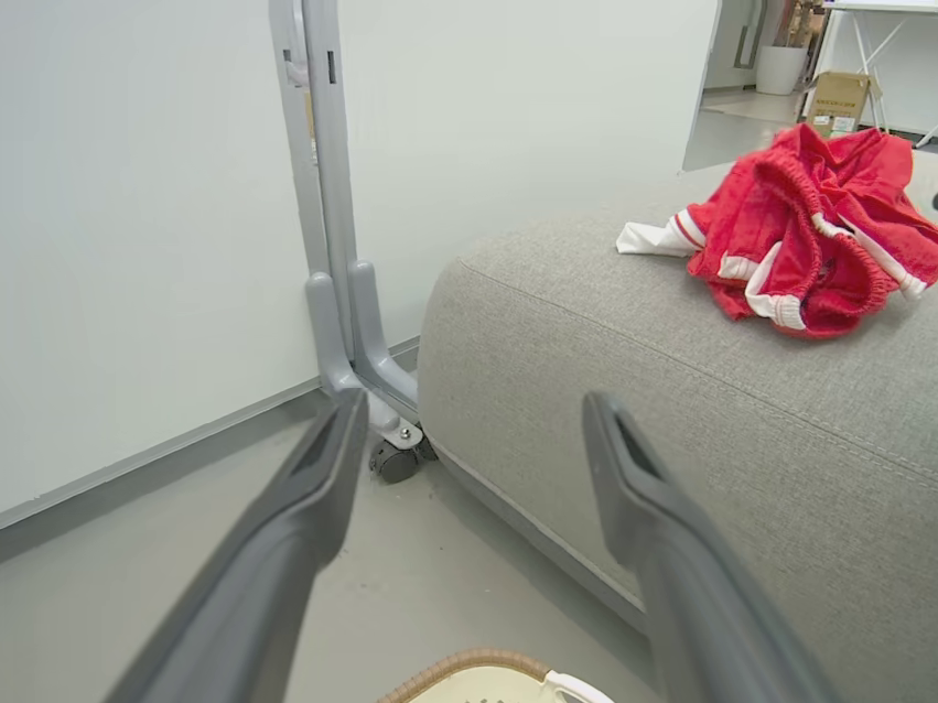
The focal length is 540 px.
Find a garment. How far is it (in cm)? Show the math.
Position in the image: (808, 238)
Edge pixels: (743, 157), (833, 336)
Apparent size = sqrt((833 - 743)^2 + (336 - 157)^2) = 200 px
Actual size ≈ 14.2 cm
Depth = focal length * actual size / apparent size = 540 * 14.2 / 200 = 38.3 cm
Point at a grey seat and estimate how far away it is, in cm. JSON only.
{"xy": [886, 453], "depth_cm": 31.6}
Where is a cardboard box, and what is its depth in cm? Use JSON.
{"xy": [842, 89], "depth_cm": 296.8}
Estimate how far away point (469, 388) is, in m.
0.55
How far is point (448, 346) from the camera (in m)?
0.56
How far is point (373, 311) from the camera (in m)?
0.81
